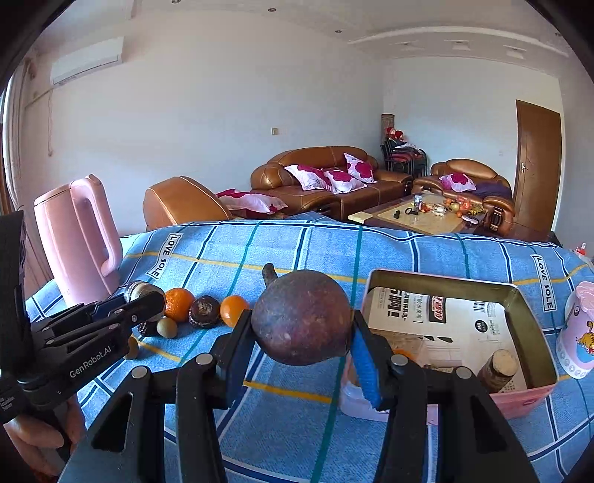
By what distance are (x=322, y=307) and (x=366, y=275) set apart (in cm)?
19.9

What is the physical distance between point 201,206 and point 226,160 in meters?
1.48

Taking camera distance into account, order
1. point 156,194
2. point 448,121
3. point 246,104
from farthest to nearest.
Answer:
point 448,121 → point 246,104 → point 156,194

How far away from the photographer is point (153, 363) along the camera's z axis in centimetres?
19.3

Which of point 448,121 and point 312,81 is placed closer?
point 312,81

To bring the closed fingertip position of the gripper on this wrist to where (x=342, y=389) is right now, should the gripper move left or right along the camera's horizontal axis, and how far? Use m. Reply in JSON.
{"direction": "right", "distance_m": 0.029}

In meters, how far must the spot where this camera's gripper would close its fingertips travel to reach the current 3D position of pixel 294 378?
0.09

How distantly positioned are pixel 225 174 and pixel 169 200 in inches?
55.78

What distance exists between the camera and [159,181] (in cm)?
185.6

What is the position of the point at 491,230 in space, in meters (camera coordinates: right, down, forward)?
(2.442, -0.321, 2.120)

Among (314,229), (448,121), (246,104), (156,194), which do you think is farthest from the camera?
(448,121)

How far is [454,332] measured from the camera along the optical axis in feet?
0.66

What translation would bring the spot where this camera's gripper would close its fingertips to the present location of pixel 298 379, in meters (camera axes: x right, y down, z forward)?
(-0.002, 0.074, 0.054)

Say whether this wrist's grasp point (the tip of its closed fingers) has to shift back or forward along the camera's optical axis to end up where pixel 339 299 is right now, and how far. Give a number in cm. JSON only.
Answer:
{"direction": "back", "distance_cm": 2.4}

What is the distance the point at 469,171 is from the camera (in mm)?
2600

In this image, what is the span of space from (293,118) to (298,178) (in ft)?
3.46

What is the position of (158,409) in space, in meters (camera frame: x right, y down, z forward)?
(-0.051, 0.055, 0.056)

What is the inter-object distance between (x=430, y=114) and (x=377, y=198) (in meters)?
2.40

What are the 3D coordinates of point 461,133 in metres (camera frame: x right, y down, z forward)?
(2.753, -2.080, 2.720)

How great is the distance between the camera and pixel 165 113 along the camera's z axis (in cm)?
162.4

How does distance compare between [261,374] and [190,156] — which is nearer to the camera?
[261,374]

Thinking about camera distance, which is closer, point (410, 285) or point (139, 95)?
point (410, 285)

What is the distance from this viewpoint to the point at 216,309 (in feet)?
0.82

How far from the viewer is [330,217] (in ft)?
6.75

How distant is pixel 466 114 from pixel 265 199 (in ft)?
12.42

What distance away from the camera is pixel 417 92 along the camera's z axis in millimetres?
2964

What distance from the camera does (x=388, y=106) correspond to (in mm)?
3526
